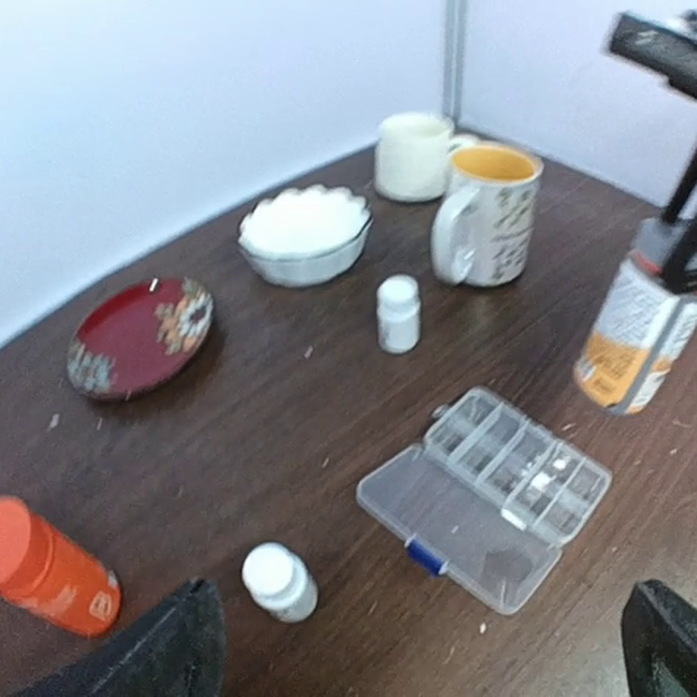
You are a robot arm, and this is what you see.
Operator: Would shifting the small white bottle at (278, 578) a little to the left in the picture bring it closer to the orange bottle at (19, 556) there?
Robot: yes
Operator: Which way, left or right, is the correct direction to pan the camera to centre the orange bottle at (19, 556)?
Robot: left
